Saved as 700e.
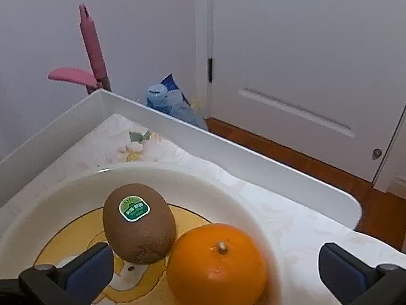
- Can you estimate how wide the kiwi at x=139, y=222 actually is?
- It measures about 50 millimetres.
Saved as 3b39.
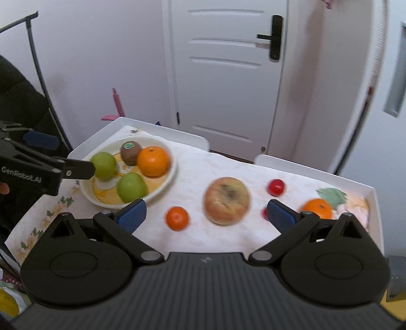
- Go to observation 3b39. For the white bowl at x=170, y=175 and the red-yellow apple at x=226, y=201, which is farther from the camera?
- The white bowl.
